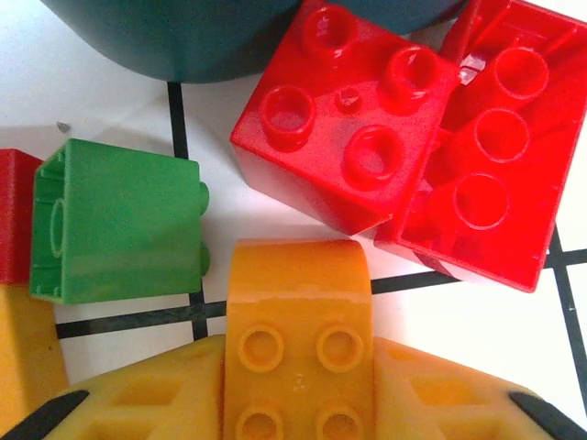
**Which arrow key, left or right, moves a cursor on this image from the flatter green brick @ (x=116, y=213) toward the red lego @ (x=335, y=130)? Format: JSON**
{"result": "right"}

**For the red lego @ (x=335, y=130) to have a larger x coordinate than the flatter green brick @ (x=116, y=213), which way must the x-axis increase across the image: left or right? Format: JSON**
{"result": "right"}

